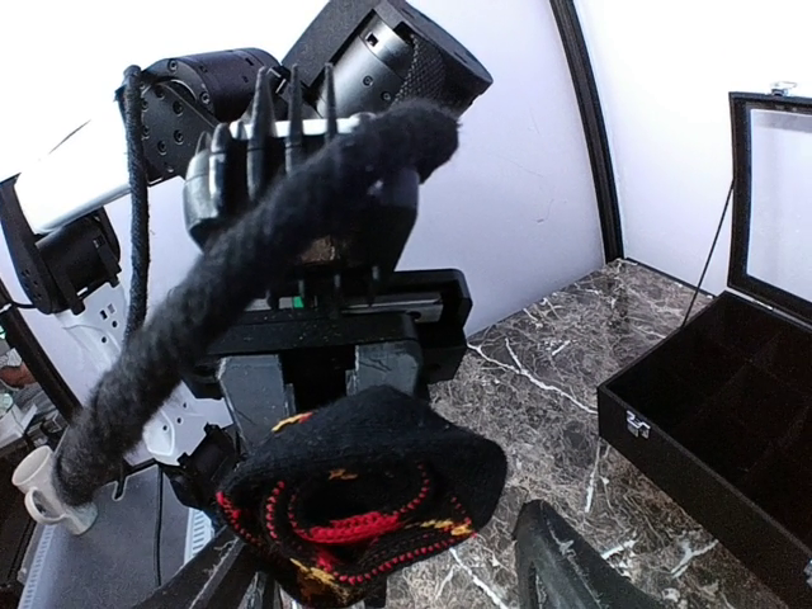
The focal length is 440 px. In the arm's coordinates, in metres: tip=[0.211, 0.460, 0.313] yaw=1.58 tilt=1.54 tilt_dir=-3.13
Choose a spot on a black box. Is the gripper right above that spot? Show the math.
Black box: at (708, 412)
Spot straight below the gripper: (395, 525)
Gap right in the picture ≈ 0.247 m
Gap up in the picture ≈ 0.198 m
Picture right, in the arm's axes = (cos(yaw), sin(yaw)) = (cos(1.58), sin(1.58)) = (-0.009, 1.000)
Picture up, in the arm's axes = (-sin(yaw), cos(yaw)) = (-1.000, -0.009)
Move = gap right × picture right + gap up × picture up = 0.247 × (-0.009, 1.000) + 0.198 × (-1.000, -0.009) = (-0.200, 0.245) m
Target = tip + move = (0.211, 0.460) + (-0.200, 0.245) = (0.011, 0.705) m
Distance to move = √((-0.200)² + 0.245²) = 0.316 m
Lined up (within 0.02 m)? 0.316 ≥ 0.02, so no
